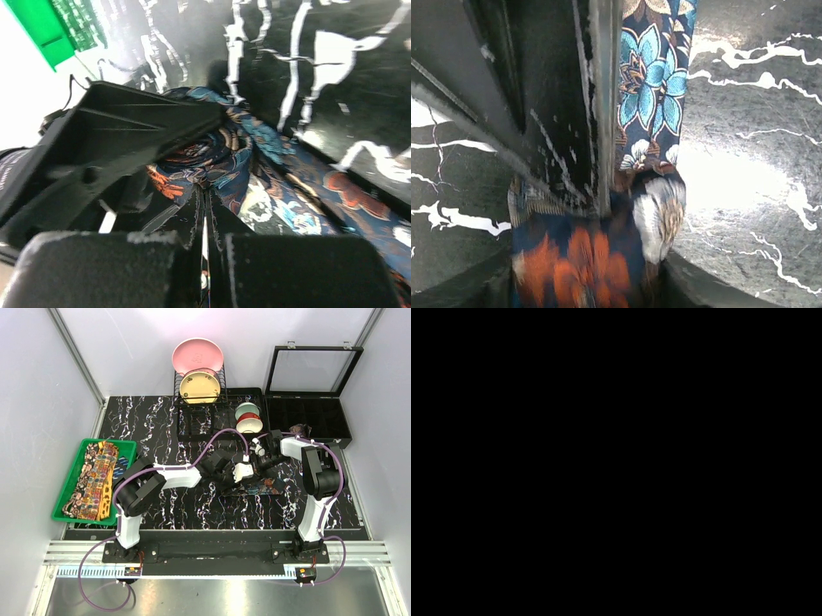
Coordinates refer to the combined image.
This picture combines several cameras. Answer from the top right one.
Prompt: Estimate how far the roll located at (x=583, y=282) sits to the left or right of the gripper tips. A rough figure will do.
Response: 2 millimetres left

